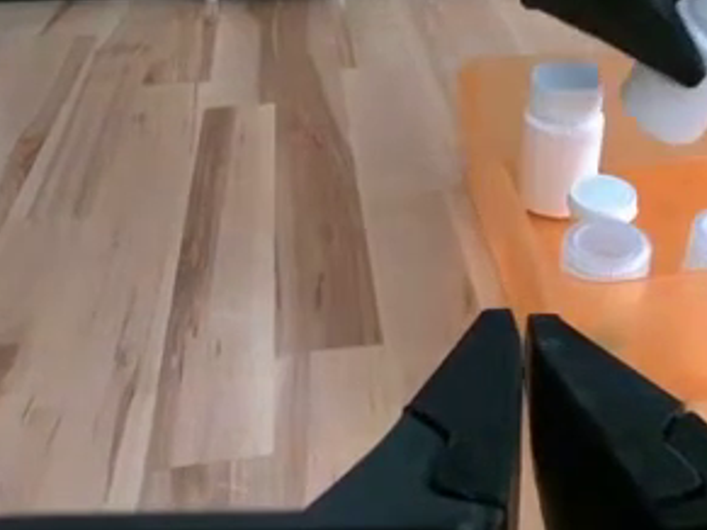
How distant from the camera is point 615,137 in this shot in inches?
16.49

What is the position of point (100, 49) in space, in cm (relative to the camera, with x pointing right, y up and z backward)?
(-18.1, 15.7, -58.8)

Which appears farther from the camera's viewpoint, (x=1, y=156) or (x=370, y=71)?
(x=370, y=71)

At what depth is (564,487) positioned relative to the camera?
0.08m

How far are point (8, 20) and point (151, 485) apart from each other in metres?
0.48

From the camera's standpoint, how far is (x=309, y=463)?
28.5cm

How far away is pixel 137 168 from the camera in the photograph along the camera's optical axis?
0.45 m

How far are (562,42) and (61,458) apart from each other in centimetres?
44.7

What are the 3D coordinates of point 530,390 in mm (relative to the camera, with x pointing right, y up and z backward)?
(20, -14, -89)

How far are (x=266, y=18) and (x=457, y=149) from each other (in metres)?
0.25

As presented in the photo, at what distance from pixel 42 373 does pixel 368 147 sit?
21.6 centimetres

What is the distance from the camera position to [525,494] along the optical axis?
25.8 cm

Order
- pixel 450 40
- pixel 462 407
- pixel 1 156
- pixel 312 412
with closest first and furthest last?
pixel 462 407
pixel 312 412
pixel 1 156
pixel 450 40

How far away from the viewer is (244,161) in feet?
1.48

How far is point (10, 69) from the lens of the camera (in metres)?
0.56

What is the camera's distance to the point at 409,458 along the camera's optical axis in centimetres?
6.7

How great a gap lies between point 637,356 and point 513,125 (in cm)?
17.6

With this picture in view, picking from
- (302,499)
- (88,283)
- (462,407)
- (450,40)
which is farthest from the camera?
(450,40)

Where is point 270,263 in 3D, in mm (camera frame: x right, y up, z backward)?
(-37, 1, -378)

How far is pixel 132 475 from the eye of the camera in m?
0.29

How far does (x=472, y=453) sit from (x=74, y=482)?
24.9 centimetres

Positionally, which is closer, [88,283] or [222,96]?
[88,283]

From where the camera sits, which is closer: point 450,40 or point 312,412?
point 312,412
